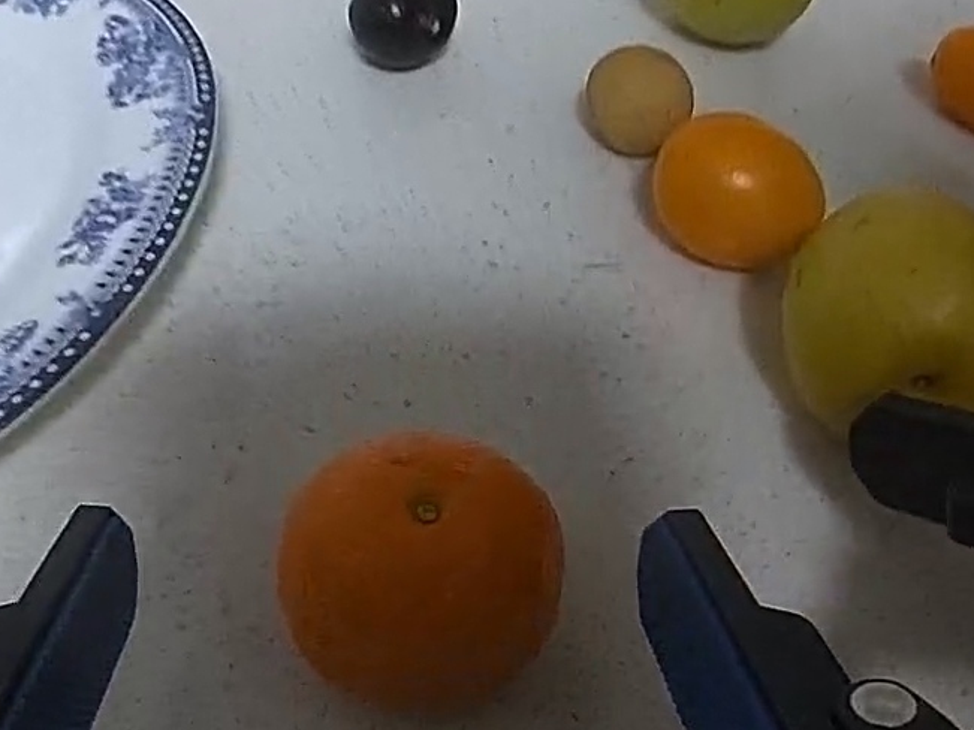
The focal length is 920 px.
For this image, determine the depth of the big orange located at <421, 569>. about 113 mm
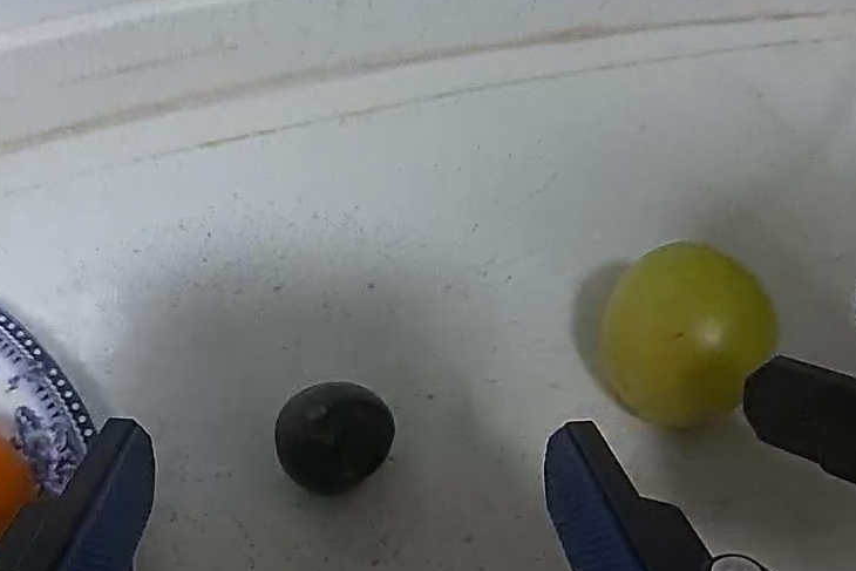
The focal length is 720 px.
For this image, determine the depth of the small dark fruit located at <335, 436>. about 161 mm
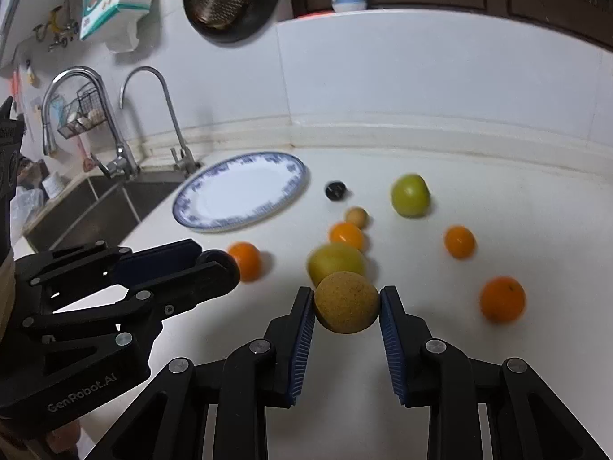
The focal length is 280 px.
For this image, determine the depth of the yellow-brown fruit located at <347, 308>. about 112 mm
